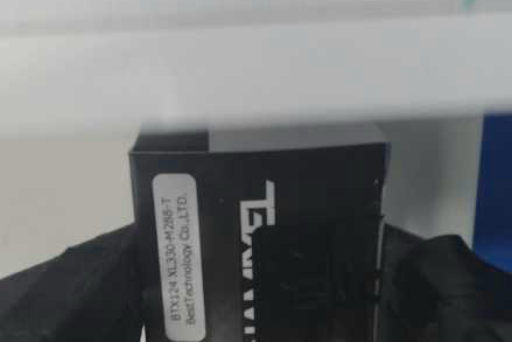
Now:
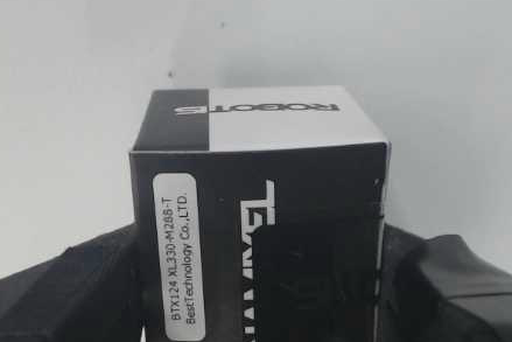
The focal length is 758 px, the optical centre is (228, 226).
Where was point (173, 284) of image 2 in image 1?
moved
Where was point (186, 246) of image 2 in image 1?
moved
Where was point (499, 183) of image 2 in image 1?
out of view
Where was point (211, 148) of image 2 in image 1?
moved
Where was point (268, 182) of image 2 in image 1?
moved
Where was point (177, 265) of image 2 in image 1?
moved
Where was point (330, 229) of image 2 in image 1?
moved
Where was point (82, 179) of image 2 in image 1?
out of view
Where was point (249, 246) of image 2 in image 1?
moved
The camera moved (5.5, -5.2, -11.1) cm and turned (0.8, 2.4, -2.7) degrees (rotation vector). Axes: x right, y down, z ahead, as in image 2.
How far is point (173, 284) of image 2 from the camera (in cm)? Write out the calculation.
In image 1: it moved, so can't triangulate
Depth ≈ 13.1 cm
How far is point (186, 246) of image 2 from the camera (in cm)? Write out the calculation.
In image 1: it moved, so can't triangulate
Depth ≈ 12.8 cm
